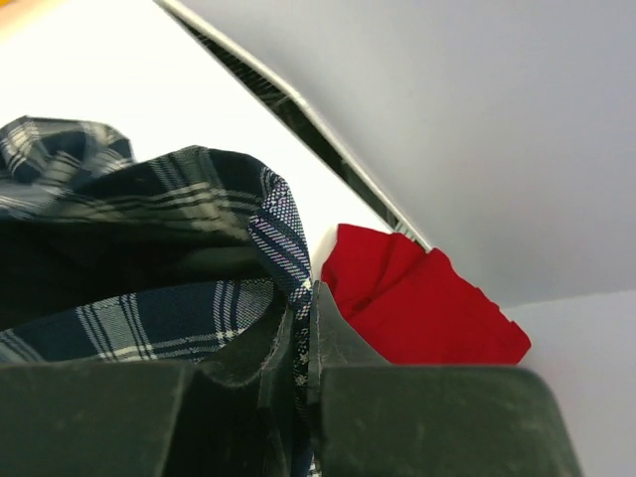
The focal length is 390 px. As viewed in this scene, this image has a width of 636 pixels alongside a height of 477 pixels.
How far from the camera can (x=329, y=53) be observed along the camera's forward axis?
619mm

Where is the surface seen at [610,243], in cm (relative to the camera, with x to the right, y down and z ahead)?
(39.3, 0.4, 54.0)

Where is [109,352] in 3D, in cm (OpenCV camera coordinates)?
(-9.3, 4.8, 16.6)

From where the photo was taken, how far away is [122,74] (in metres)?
0.56

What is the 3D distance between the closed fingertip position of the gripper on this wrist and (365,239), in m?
0.48

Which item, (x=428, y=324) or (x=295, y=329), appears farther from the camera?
(x=428, y=324)

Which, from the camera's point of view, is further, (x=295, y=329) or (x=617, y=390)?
(x=617, y=390)

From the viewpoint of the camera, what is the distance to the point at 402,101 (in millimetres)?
595

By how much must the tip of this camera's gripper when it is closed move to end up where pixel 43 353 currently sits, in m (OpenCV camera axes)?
(-0.121, 0.031, 0.022)

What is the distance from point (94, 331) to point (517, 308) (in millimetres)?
729

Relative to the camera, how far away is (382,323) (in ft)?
1.83

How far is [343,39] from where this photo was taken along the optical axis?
1.919 feet

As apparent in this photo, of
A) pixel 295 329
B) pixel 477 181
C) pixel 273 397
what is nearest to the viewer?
pixel 273 397

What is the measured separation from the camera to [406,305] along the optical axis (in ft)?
1.89

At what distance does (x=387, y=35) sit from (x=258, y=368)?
565 millimetres

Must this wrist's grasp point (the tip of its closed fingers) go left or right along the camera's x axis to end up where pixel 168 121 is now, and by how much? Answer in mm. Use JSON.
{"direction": "left", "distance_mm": 228}

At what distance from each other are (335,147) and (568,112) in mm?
387

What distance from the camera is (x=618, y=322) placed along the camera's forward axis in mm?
547

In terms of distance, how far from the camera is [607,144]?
45.9cm

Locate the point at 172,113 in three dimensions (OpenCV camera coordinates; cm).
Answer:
(-23.0, -19.0, 58.1)

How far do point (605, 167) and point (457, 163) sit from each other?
19.2cm

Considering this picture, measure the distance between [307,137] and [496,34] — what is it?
14.01 inches

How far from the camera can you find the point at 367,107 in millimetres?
646

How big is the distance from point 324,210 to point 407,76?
24.5cm

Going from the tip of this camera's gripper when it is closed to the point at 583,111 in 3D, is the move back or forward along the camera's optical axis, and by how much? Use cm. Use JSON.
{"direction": "forward", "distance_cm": 30.3}

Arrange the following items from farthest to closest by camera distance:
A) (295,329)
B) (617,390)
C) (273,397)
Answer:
(617,390) > (295,329) > (273,397)
